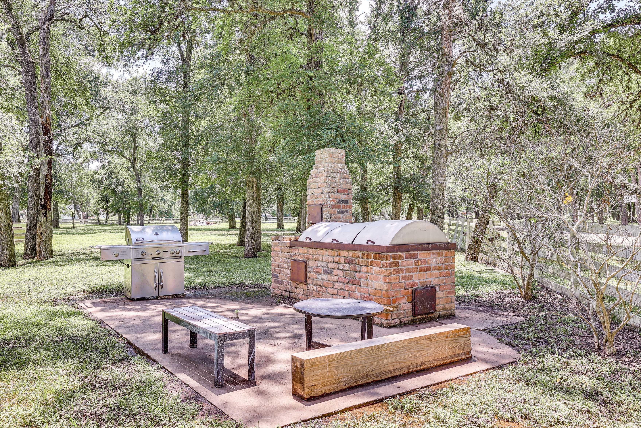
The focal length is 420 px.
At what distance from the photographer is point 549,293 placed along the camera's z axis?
7.50 meters

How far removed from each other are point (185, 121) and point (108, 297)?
8.73 meters

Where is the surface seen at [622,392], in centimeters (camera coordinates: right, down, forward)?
(226, 134, 318)

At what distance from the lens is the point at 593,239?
666 centimetres

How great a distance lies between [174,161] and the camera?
48.3 feet

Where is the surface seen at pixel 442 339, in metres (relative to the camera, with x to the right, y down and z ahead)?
(1.07, 1.10, 3.69)

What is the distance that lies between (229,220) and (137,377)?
33.3 metres

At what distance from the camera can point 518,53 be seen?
987cm

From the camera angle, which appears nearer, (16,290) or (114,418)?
(114,418)

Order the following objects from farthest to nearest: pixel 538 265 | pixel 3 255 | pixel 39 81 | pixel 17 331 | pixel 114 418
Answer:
pixel 39 81
pixel 3 255
pixel 538 265
pixel 17 331
pixel 114 418

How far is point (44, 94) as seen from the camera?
11626mm

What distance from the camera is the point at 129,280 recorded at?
6.70 metres

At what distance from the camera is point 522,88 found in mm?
9792

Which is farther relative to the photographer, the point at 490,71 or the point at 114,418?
the point at 490,71

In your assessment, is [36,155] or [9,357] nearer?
[9,357]

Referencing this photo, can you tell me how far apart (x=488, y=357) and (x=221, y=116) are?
571 inches

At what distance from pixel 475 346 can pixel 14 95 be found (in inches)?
661

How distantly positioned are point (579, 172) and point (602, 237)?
3.02 ft

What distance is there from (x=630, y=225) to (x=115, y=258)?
6.67m

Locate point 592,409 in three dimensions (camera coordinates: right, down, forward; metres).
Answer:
(1.84, 1.33, 2.88)

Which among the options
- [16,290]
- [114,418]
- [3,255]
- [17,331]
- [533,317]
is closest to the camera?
[114,418]

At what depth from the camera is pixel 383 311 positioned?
12.1ft

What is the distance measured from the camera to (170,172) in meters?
14.7
